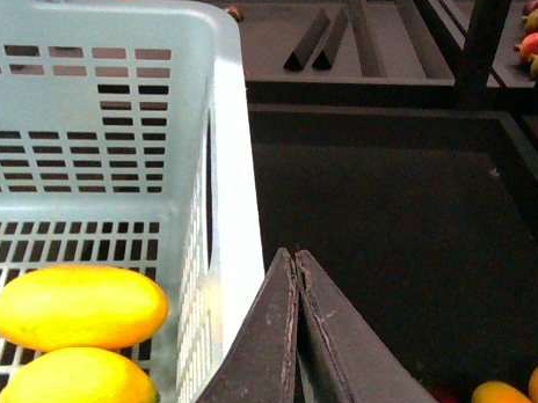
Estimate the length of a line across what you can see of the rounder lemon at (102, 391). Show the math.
Actual span ≈ 9.0 cm
Edge pixels: (1, 391), (157, 391)
Span in pixels = 157 - 1 = 156 px
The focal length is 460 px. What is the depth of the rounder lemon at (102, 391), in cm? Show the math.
Depth = focal length × actual span / span in pixels = 460 × 9.0 / 156 = 26.5 cm
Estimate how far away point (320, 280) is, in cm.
8.5
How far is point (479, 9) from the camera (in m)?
0.714
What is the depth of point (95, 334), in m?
0.298
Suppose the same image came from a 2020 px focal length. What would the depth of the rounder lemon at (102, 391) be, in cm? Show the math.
Depth = focal length × actual span / span in pixels = 2020 × 9.0 / 156 = 116.5 cm
